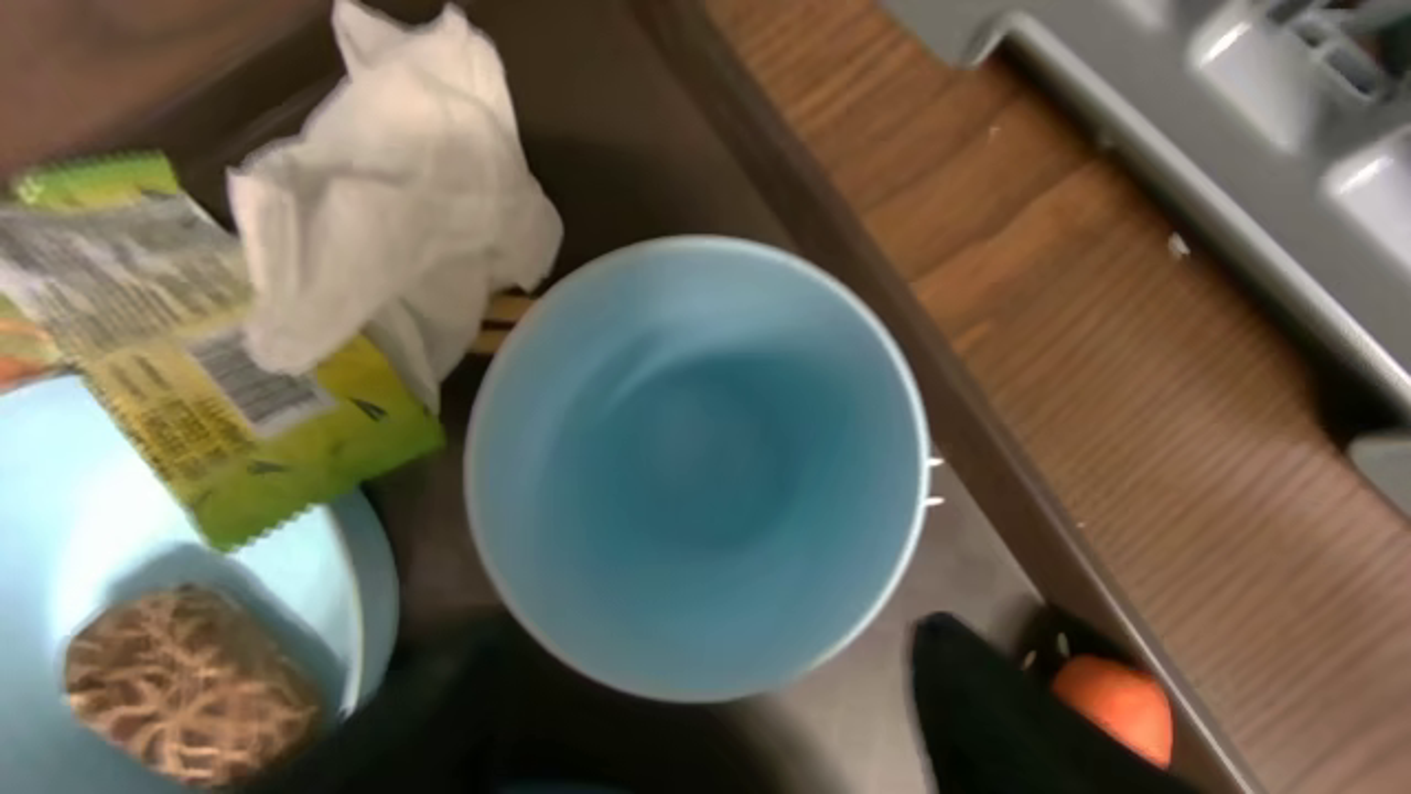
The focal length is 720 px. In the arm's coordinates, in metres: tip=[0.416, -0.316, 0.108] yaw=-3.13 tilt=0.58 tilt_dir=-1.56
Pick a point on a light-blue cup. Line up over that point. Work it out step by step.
Light-blue cup: at (649, 376)
Going straight down, the gripper lands at: (705, 606)
Gap right in the picture ≈ -0.012 m
Gap up in the picture ≈ 0.045 m
Picture right, in the arm's axes = (cos(yaw), sin(yaw)) = (cos(-3.13), sin(-3.13)) = (-1.000, -0.012)
Picture up, in the arm's axes = (-sin(yaw), cos(yaw)) = (0.012, -1.000)
Move = gap right × picture right + gap up × picture up = -0.012 × (-1.000, -0.012) + 0.045 × (0.012, -1.000) = (0.013, -0.045) m
Goal = tip + move = (0.416, -0.316) + (0.013, -0.045) = (0.429, -0.361) m
Distance to move = √(0.013² + (-0.045)²) = 0.047 m
Lined up to begin with (within 0.02 m)? 0.047 ≥ 0.02, so no
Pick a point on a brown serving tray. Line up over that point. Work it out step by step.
Brown serving tray: at (669, 155)
Going straight down, the gripper lands at: (705, 606)
Gap right in the picture ≈ -0.012 m
Gap up in the picture ≈ 0.118 m
Picture right, in the arm's axes = (cos(yaw), sin(yaw)) = (cos(-3.13), sin(-3.13)) = (-1.000, -0.012)
Picture up, in the arm's axes = (-sin(yaw), cos(yaw)) = (0.012, -1.000)
Move = gap right × picture right + gap up × picture up = -0.012 × (-1.000, -0.012) + 0.118 × (0.012, -1.000) = (0.013, -0.118) m
Goal = tip + move = (0.416, -0.316) + (0.013, -0.118) = (0.429, -0.434) m
Distance to move = √(0.013² + (-0.118)²) = 0.119 m
Lined up to begin with (within 0.02 m)? 0.119 ≥ 0.02, so no
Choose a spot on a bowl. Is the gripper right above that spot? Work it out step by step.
Bowl: at (100, 541)
Going straight down, the gripper lands at: (705, 606)
Gap right in the picture ≈ -0.163 m
Gap up in the picture ≈ 0.006 m
Picture right, in the arm's axes = (cos(yaw), sin(yaw)) = (cos(-3.13), sin(-3.13)) = (-1.000, -0.012)
Picture up, in the arm's axes = (-sin(yaw), cos(yaw)) = (0.012, -1.000)
Move = gap right × picture right + gap up × picture up = -0.163 × (-1.000, -0.012) + 0.006 × (0.012, -1.000) = (0.163, -0.004) m
Goal = tip + move = (0.416, -0.316) + (0.163, -0.004) = (0.579, -0.320) m
Distance to move = √(0.163² + (-0.004)²) = 0.163 m
Lined up (within 0.02 m)? 0.163 ≥ 0.02, so no
